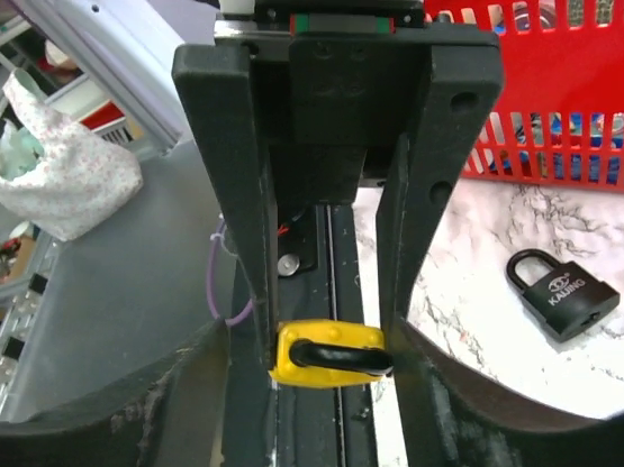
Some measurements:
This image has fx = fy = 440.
[request] More than 3.3 inches wide: is that true of the black padlock? Answer yes or no.
[reply] no
[request] So how long's the black padlock?
[reply] 3.3 inches
[request] Estimate the distance from the camera to the black padlock.
[reply] 13.7 inches
